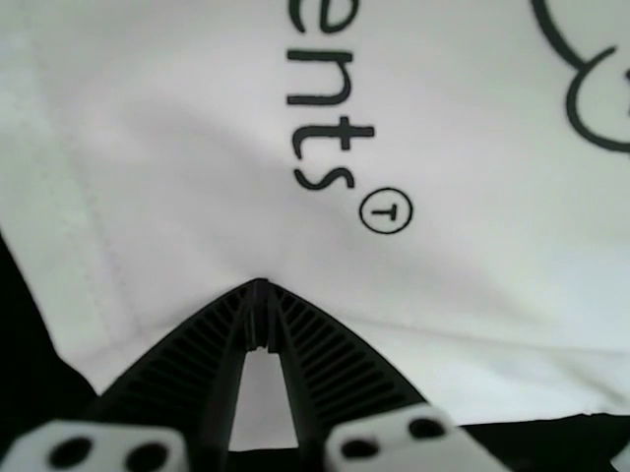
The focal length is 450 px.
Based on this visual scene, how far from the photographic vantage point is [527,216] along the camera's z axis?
14.3cm

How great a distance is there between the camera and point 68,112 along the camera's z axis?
0.129 metres

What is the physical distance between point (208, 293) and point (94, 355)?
41 millimetres

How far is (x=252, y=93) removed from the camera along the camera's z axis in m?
0.130

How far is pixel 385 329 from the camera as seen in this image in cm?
15.6

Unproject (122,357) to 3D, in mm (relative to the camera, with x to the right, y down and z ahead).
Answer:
(-59, 42, 147)

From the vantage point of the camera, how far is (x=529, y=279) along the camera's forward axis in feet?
0.486

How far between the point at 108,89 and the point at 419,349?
12.9cm

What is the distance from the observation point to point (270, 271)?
0.485 feet

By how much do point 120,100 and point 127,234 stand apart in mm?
40

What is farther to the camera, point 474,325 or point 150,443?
point 474,325

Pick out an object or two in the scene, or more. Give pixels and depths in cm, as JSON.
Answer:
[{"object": "white cloth", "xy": [197, 148], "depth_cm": 13.4}]

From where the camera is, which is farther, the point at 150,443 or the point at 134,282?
the point at 134,282

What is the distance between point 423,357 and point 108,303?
10.7cm

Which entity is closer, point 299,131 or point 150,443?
point 150,443

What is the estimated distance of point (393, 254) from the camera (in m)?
0.145

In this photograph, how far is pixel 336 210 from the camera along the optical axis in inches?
5.54

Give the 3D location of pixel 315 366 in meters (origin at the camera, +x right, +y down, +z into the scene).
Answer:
(0.003, 0.032, 0.105)
